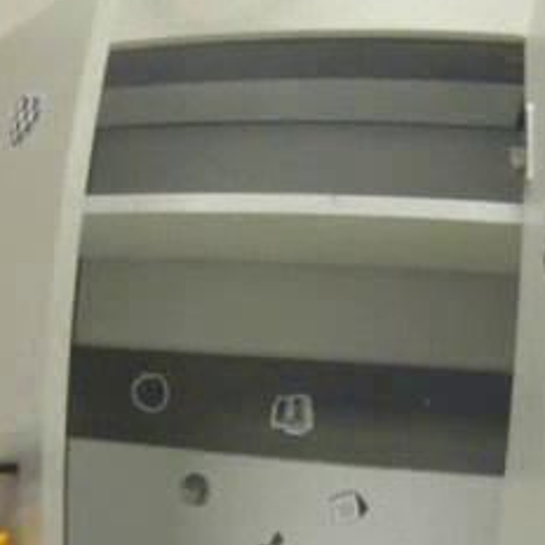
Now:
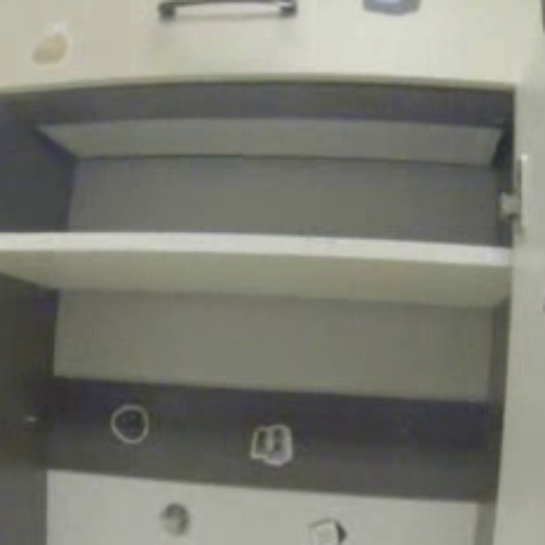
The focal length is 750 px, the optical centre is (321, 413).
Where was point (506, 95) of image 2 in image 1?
[513, 47]
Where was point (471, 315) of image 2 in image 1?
[491, 280]
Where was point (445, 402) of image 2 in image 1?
[466, 371]
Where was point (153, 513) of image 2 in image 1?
[173, 483]
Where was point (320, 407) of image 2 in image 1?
[341, 376]
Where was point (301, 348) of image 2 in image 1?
[322, 316]
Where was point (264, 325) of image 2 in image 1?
[284, 292]
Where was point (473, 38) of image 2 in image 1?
out of view
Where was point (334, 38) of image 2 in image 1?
out of view
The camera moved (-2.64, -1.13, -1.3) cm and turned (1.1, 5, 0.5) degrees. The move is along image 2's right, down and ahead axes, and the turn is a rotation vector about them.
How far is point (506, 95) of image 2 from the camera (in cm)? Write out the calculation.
Same point in image 1: (513, 47)
Lens distortion: too large to triangulate
Depth ≈ 29.7 cm
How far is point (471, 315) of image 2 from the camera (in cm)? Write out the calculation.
Same point in image 1: (491, 280)
Lens distortion: too large to triangulate
Depth ≈ 43.3 cm
